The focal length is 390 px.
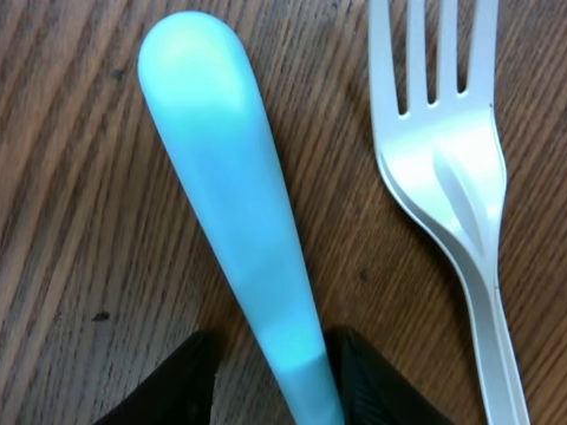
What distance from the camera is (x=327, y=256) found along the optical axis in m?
0.095

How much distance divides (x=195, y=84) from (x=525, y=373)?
115mm

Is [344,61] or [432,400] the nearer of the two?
[344,61]

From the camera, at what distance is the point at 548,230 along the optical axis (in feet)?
0.318

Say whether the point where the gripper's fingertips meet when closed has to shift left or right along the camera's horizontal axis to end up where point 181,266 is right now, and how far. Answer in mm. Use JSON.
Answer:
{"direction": "left", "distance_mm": 23}

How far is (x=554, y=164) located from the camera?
0.093 m

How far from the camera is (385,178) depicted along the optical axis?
8.9 cm

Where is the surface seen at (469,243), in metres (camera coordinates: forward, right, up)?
(0.091, 0.044, -0.007)

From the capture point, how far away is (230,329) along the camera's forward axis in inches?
3.88

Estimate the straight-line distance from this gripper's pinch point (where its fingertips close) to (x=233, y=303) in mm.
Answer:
16

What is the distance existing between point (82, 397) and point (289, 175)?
82 mm

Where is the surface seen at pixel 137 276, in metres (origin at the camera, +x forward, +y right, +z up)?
(0.094, -0.036, -0.016)

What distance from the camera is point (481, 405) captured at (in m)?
0.109

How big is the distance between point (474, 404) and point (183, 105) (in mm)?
111

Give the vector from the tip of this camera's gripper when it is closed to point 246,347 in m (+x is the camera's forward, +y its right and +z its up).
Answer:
(0.005, -0.008, -0.001)

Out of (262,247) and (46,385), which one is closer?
(262,247)

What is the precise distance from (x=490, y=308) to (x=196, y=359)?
0.240 feet

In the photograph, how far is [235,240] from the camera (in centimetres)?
7.9

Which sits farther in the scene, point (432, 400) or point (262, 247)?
point (432, 400)

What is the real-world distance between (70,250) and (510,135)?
108 mm

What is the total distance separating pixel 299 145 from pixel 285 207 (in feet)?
0.051

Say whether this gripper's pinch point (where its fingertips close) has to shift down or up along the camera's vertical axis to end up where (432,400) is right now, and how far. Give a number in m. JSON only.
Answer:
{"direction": "down", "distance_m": 0.019}

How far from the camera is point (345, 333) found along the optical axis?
0.305 feet

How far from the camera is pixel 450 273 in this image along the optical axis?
0.318ft

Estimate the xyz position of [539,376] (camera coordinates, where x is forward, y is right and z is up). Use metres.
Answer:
(0.108, 0.072, -0.046)
